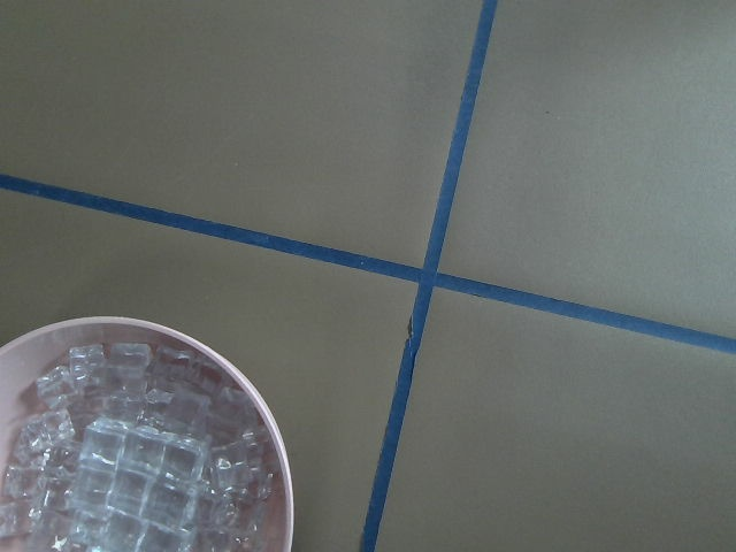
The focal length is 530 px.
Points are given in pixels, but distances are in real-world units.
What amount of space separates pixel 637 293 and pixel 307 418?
0.803 ft

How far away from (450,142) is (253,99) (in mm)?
146

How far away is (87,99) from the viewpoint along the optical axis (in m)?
0.392

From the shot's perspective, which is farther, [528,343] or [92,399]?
[528,343]

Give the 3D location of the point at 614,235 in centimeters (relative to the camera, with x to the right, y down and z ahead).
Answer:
(17.2, -2.7, 37.3)

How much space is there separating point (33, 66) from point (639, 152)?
1.471 feet

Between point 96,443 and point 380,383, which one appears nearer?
point 96,443

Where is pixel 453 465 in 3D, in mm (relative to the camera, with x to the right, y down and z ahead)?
(57, 130, 363)

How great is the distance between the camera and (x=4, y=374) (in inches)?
11.66

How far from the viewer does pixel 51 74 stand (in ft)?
1.293

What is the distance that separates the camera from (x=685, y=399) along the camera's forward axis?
363 mm

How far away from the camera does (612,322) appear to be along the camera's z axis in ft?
1.209

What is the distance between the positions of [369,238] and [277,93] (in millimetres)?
126

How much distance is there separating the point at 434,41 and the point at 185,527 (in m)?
0.362

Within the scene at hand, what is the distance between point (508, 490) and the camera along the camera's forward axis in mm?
361

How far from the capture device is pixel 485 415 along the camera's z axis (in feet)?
1.198

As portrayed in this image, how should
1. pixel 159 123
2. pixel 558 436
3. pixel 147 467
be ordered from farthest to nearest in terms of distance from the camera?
pixel 159 123, pixel 558 436, pixel 147 467

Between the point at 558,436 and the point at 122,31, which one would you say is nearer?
the point at 558,436

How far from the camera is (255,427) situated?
1.047 feet

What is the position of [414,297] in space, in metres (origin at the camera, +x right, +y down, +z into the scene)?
(0.032, 0.016, 0.373)

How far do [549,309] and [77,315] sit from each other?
1.092 feet

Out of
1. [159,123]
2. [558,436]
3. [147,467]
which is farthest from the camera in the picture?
[159,123]

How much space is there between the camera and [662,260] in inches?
14.60
